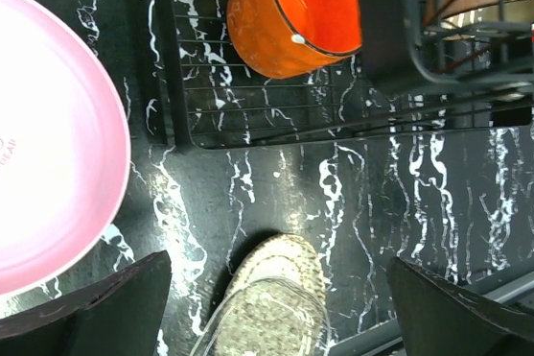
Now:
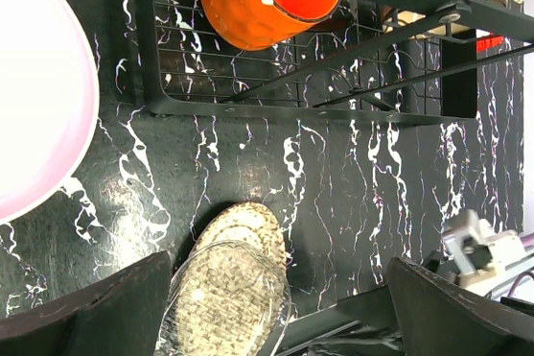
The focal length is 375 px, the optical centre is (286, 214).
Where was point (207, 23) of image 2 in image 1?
[236, 54]
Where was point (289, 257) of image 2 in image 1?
[328, 283]
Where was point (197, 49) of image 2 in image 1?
[227, 79]
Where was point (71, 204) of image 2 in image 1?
[110, 250]
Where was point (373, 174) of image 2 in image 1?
[415, 188]
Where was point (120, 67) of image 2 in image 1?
[150, 108]
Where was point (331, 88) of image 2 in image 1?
[369, 103]
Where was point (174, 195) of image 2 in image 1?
[209, 231]
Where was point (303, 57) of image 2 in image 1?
[338, 73]
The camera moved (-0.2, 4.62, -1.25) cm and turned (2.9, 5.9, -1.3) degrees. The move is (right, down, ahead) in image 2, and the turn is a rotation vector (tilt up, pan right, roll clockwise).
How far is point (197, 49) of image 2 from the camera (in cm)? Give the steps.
Match in image 1: (227, 79)
Lens distortion: small
With the camera's turn undone = (227, 79) rotated by (-2.9, -5.9, 1.3) degrees = (191, 96)
Disparity in y = 96 - 49 = 47 px
Pixels from centre = 96 - 214 = -118 px
Depth = (focal length × move down - pixels from centre × move ahead) / disparity = (375 × 4.62 - (-118) × (-1.25)) / 47 = (1732.5 - 147.5) / 47 = 1585 / 47 = 33.7 cm
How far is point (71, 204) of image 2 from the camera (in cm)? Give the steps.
Match in image 1: (110, 250)
Lens distortion: small
With the camera's turn undone = (110, 250) rotated by (-2.9, -5.9, 1.3) degrees = (58, 267)
Disparity in y = 267 - 204 = 63 px
Pixels from centre = 267 - 214 = 53 px
Depth = (focal length × move down - pixels from centre × move ahead) / disparity = (375 × 4.62 - 53 × (-1.25)) / 63 = (1732.5 - (-66.25)) / 63 = 1798.75 / 63 = 28.6 cm
